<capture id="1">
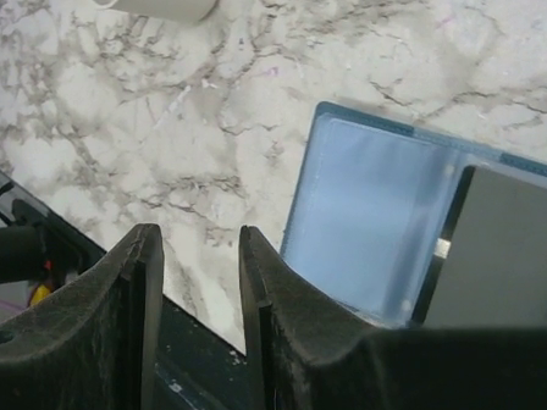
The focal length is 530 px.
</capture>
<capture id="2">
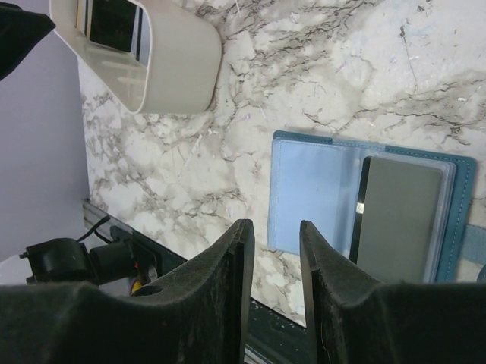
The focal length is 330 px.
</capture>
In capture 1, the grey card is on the right.
